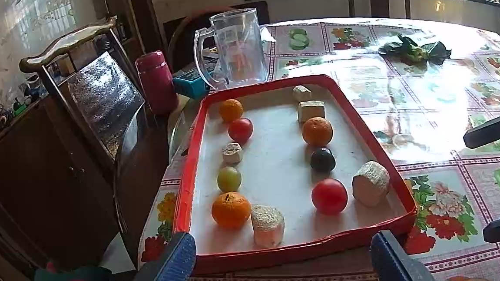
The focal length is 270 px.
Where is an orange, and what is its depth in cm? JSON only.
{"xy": [316, 130], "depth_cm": 30.1}
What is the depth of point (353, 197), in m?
0.251
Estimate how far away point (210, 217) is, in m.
0.254
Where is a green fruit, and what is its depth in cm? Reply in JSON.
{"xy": [229, 178], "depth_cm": 26.8}
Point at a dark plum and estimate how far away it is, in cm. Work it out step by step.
Position in the image: (322, 160)
Edge pixels: (321, 174), (324, 148)
Size in pixels = √((324 − 321)² + (174 − 148)²) = 26 px
Actual size ≈ 2.7 cm
Depth = focal length × actual size ÷ size in pixels = 270 × 2.7 ÷ 26 = 28.0 cm
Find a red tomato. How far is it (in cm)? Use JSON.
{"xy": [240, 130], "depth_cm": 33.4}
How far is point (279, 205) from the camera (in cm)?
25.7
